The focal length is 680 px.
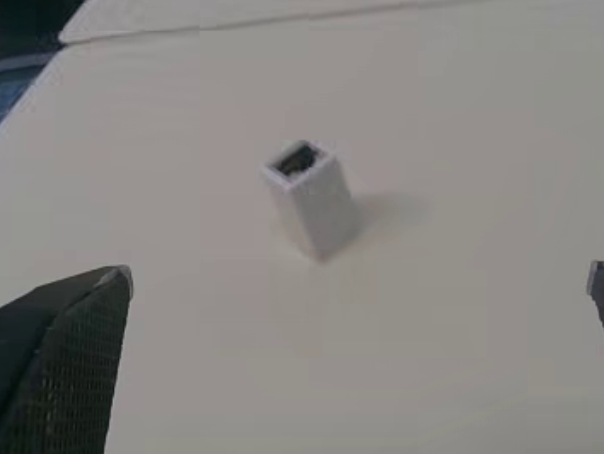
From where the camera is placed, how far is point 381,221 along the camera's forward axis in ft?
0.743

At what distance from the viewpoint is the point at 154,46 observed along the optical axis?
37.1 centimetres

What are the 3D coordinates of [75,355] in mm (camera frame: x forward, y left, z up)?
(80, 27, -15)

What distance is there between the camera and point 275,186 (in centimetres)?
21.2

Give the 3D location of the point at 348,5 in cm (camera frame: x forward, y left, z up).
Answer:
(33.7, -2.4, 11.1)

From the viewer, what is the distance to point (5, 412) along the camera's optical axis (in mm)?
63

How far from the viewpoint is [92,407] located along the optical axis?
86 mm

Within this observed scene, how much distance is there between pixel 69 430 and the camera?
77 millimetres

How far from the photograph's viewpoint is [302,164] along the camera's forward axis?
0.218 metres

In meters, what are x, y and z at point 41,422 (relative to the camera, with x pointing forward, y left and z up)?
(0.069, 0.027, -0.020)

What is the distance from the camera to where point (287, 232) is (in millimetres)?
229

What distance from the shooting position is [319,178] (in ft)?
0.695
